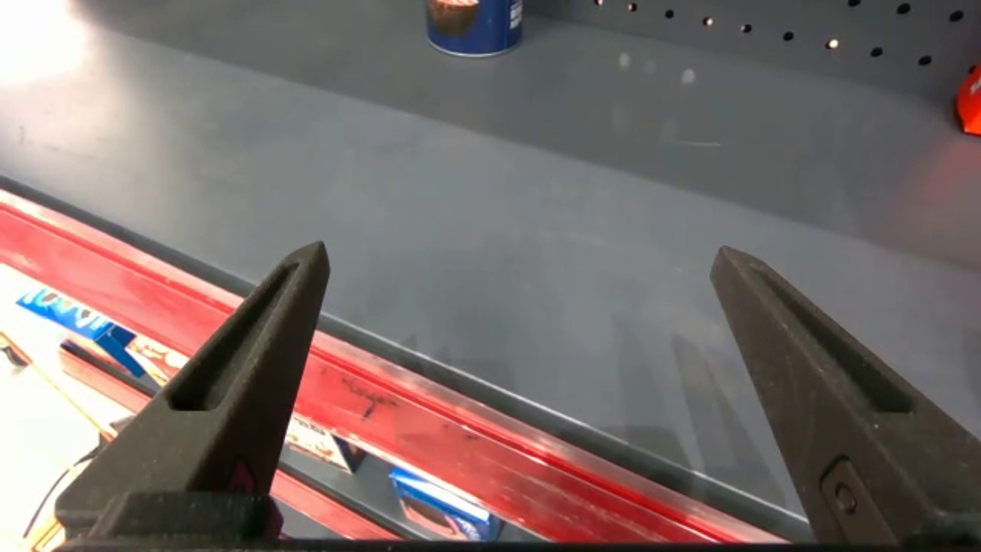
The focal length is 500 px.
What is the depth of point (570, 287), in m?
0.24
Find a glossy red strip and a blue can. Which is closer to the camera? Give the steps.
Glossy red strip: at (601, 512), depth ≈ 19.4 cm
Blue can: at (471, 25), depth ≈ 39.6 cm
Comparison: 19.4 < 39.6
Answer: glossy red strip
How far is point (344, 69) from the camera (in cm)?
38.6
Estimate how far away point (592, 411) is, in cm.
20.3
